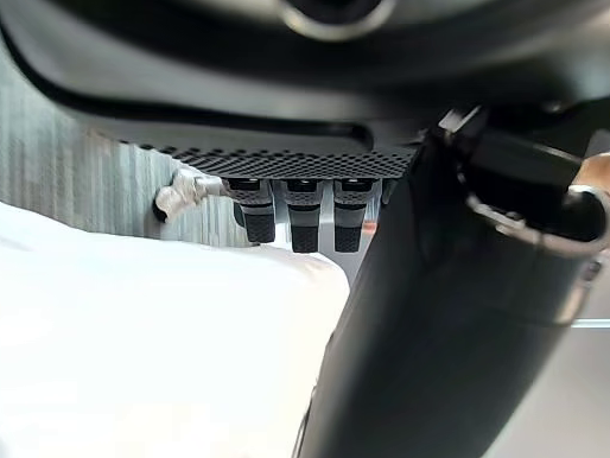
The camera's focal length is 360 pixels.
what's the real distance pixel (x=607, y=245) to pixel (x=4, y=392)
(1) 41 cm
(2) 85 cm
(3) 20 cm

(3) 20 cm

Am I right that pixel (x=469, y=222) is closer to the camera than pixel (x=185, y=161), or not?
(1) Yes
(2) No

(1) Yes

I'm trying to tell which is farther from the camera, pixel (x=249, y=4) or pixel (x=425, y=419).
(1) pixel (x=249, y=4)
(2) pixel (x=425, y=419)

(2) pixel (x=425, y=419)

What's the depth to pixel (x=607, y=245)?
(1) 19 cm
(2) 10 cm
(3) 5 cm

(3) 5 cm

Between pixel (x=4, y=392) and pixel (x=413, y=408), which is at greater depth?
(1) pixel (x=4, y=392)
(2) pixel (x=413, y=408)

(1) pixel (x=4, y=392)

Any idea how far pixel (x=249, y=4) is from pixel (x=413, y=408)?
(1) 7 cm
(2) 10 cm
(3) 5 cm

(1) 7 cm

